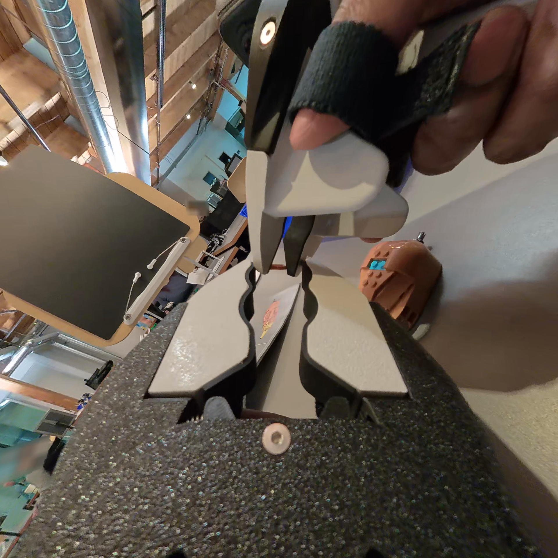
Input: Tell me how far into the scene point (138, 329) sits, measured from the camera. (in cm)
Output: It's 473.3 centimeters away.
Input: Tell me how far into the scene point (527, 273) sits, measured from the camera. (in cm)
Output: It's 12.4 centimeters away.
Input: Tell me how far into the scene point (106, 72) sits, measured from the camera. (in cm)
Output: It's 284.2 centimeters away.
